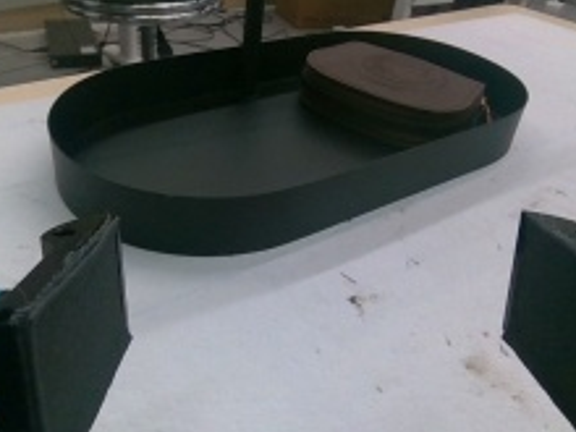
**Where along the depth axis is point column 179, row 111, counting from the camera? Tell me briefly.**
Its depth is about 351mm.

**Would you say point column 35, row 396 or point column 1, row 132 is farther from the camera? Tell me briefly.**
Point column 1, row 132 is the more distant one.

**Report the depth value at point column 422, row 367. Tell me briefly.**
I'd say 205mm.

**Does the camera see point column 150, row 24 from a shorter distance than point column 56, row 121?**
no

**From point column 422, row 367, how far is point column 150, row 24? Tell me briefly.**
It comes to 1003mm.

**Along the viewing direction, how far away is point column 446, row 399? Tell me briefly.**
Looks like 194mm.

